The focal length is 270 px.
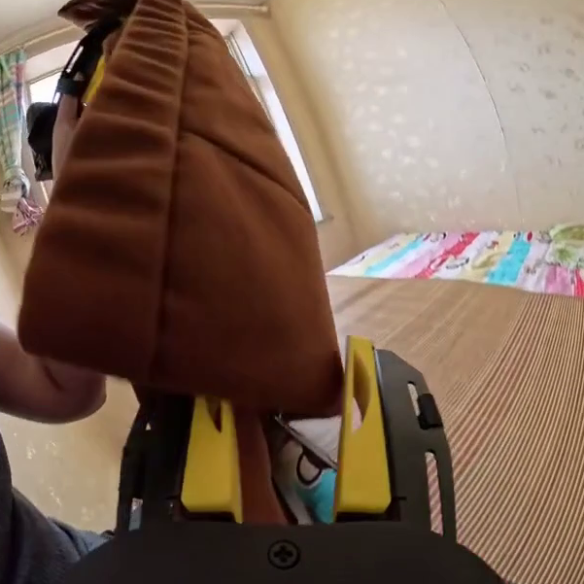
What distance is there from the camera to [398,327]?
2.946ft

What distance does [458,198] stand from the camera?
64.46 inches

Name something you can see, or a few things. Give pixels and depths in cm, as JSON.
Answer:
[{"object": "striped woven mat", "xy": [497, 374], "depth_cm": 53.9}, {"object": "bright cartoon-print sheet", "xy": [497, 253], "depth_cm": 118.9}]

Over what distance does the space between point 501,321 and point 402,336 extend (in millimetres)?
330

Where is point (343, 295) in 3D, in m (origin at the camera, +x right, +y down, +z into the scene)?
(0.254, 0.015, 1.349)

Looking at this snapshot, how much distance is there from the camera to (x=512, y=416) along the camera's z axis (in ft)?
1.376

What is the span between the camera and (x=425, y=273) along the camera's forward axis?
126.8 centimetres

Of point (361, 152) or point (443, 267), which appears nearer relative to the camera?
point (443, 267)

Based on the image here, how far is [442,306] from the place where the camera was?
3.029ft

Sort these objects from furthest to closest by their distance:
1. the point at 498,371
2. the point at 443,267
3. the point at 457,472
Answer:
the point at 443,267, the point at 498,371, the point at 457,472

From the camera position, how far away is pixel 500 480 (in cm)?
31.3

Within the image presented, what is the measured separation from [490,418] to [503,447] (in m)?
0.079

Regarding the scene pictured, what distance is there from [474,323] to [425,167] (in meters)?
1.436

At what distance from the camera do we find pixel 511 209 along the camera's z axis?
4.437ft

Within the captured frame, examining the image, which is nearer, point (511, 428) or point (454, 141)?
point (511, 428)

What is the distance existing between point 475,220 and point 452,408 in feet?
5.146

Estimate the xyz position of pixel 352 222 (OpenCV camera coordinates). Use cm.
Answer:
(55.3, -65.7, 251.1)

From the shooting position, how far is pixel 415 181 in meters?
1.858
